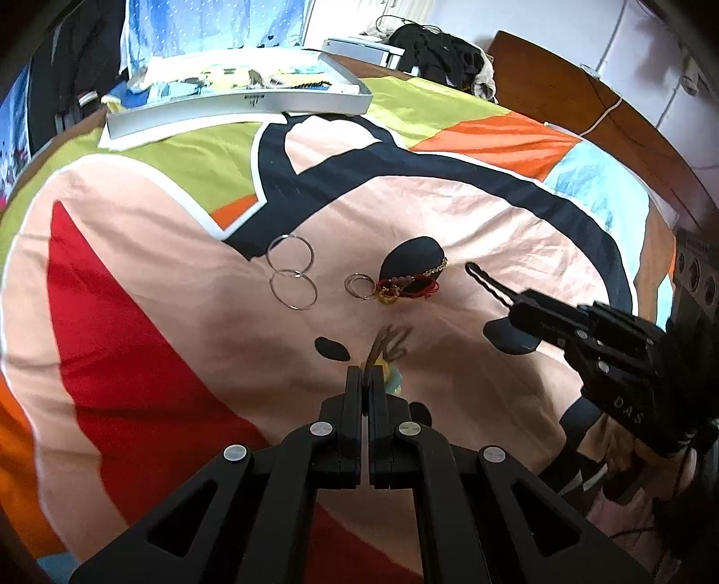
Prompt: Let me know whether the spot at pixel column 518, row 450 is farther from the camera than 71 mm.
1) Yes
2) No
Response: 1

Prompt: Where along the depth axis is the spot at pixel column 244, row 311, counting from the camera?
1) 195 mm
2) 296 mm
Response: 1

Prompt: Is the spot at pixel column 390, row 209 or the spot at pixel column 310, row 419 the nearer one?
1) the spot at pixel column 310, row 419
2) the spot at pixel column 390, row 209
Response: 1

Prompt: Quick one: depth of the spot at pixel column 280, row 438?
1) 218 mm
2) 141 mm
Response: 2

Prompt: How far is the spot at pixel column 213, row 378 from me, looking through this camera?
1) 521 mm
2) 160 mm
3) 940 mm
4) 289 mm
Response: 2

